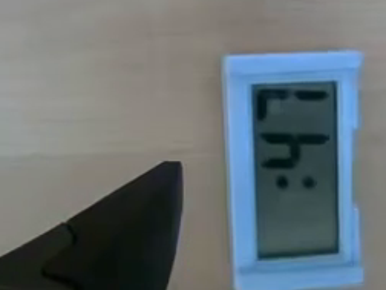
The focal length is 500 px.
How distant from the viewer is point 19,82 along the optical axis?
13.9 cm

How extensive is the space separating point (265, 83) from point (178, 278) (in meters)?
0.064

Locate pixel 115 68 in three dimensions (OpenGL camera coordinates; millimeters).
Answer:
(-21, 21, -138)

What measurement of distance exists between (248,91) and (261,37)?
0.066 ft

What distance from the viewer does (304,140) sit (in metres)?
0.129

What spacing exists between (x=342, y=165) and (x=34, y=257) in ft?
0.286

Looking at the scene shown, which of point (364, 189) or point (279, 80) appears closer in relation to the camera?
point (279, 80)

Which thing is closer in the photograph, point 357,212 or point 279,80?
point 279,80

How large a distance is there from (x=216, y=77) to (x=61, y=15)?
45 mm

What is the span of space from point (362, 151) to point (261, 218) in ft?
0.124

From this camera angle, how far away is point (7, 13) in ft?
0.443

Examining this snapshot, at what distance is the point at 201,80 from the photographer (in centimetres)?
13.9

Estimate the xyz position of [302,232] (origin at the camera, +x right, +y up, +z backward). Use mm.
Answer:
(30, -23, -134)

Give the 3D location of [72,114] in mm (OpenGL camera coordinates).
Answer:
(-33, 9, -141)

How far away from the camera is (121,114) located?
0.462 ft

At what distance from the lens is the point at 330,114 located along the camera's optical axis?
5.01 inches

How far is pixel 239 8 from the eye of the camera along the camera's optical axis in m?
0.135

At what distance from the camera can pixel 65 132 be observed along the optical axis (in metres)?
0.142

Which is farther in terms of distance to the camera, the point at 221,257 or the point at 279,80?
the point at 221,257

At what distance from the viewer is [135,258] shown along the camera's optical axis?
0.262 feet
